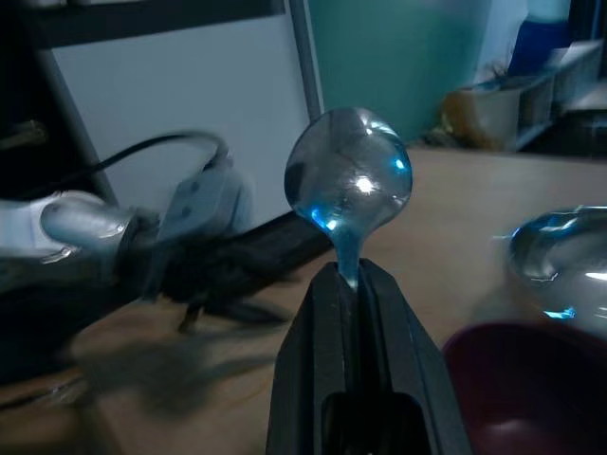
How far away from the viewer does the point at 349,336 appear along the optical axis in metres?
0.08

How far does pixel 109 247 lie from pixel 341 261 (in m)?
0.20

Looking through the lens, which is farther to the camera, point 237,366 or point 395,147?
point 237,366

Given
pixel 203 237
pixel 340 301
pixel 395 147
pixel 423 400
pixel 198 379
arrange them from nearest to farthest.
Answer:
pixel 423 400 → pixel 340 301 → pixel 395 147 → pixel 203 237 → pixel 198 379

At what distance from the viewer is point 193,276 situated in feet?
0.84

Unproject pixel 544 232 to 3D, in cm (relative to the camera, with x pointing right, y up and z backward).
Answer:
(18.1, -0.8, -28.6)

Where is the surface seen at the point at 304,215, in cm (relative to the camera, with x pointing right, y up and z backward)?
(0.1, 0.2, -12.1)

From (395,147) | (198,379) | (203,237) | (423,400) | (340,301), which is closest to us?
(423,400)

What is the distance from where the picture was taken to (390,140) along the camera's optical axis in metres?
0.13

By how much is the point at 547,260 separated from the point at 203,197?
0.25 metres

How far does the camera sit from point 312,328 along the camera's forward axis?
75 mm

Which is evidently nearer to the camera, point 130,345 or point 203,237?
point 203,237

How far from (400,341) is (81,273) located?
0.25 m

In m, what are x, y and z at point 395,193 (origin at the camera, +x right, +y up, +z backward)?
(0.029, 0.009, -0.120)

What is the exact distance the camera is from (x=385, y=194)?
0.12 m

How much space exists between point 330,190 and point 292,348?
0.06 m

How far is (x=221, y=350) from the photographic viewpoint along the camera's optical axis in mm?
338

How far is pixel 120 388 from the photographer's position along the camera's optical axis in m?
0.32

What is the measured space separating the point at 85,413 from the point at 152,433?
7.2 centimetres

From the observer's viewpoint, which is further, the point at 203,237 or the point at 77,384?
the point at 77,384

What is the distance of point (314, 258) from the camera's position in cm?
43.3

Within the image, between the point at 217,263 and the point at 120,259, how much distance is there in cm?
6.4

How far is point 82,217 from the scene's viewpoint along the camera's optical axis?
257 mm
